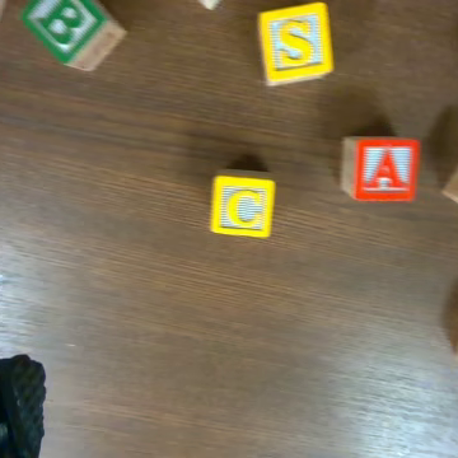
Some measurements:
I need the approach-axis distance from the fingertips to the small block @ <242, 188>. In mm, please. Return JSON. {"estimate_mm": 124}
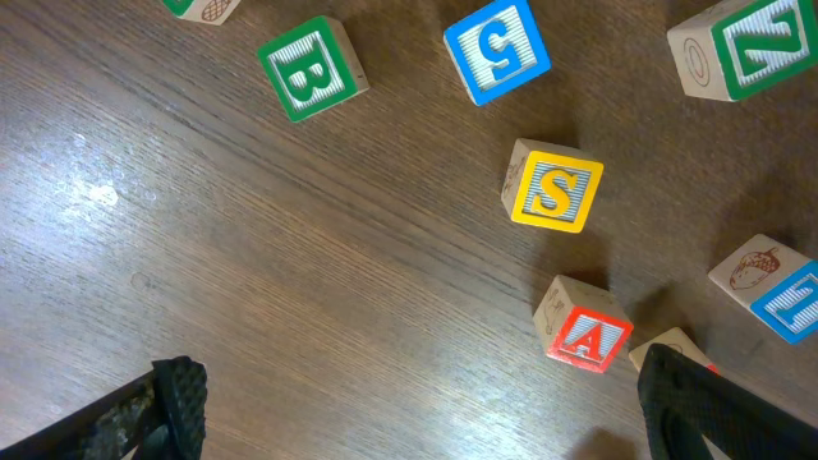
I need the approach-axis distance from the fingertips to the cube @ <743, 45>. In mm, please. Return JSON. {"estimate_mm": 85}
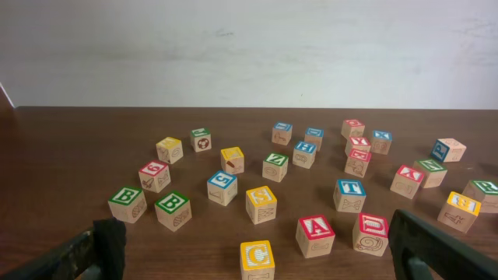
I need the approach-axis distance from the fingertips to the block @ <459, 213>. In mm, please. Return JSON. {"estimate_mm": 159}
